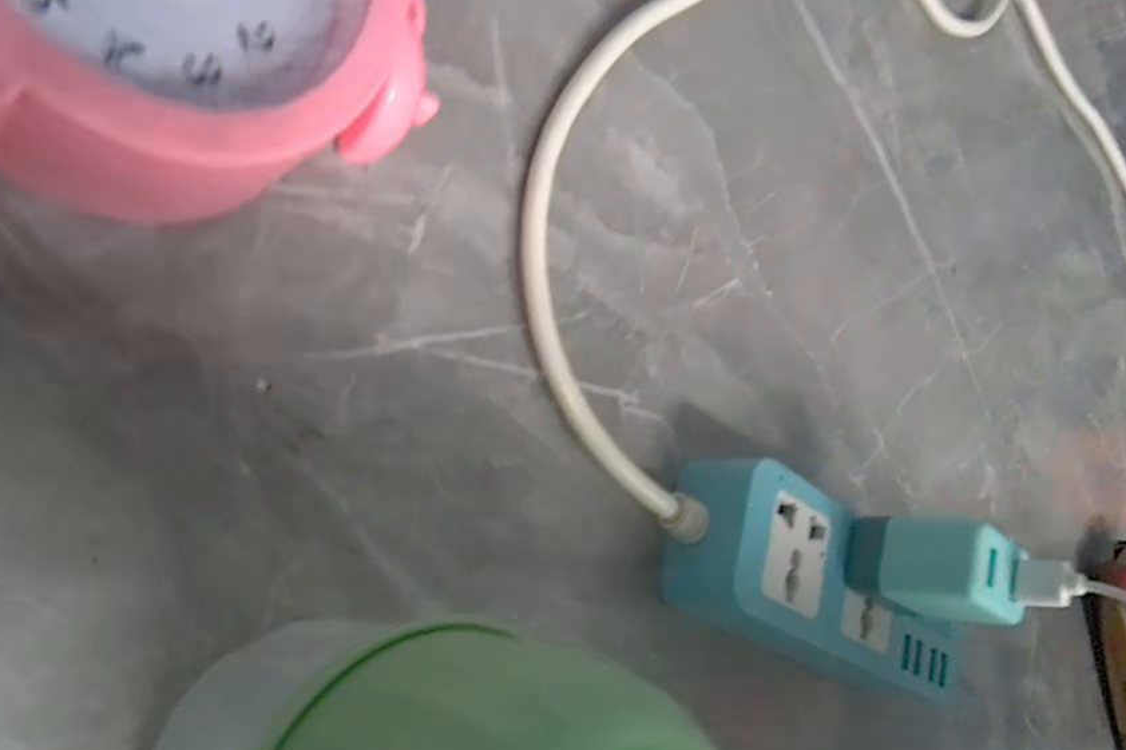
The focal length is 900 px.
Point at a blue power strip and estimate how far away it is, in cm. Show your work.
Pixel: (756, 578)
Edge pixels: (786, 652), (847, 510)
Size in the image = sqrt((847 - 786)**2 + (652 - 510)**2) = 155 px
Real size ~ 5.3 cm
Distance from the camera = focal length * real size / size in the image = 900 * 5.3 / 155 = 30.8 cm
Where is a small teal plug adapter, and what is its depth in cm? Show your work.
Pixel: (943, 567)
Edge pixels: (933, 618), (941, 518)
Size in the image = sqrt((941 - 933)**2 + (618 - 518)**2) = 100 px
Real size ~ 3.4 cm
Distance from the camera = focal length * real size / size in the image = 900 * 3.4 / 100 = 30.6 cm
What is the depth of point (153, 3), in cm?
16.0
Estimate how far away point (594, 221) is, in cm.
28.4
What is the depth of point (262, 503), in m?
0.21
